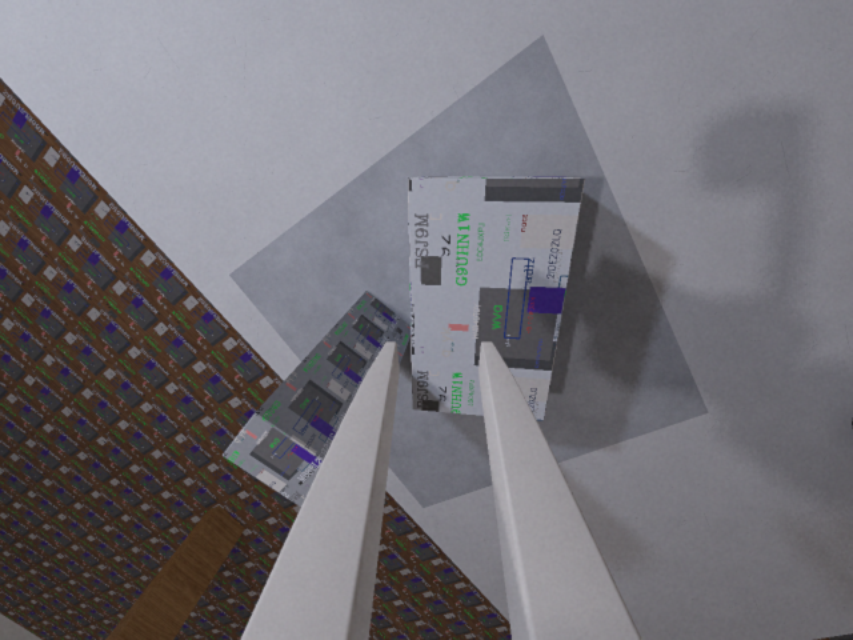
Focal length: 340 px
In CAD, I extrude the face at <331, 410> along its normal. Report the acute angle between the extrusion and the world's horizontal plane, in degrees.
0

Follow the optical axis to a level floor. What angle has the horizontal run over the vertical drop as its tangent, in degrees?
25

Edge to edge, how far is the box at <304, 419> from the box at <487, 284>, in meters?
0.012

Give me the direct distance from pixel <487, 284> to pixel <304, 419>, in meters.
0.177

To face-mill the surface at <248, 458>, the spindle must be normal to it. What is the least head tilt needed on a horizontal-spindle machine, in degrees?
90

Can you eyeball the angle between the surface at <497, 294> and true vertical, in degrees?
90

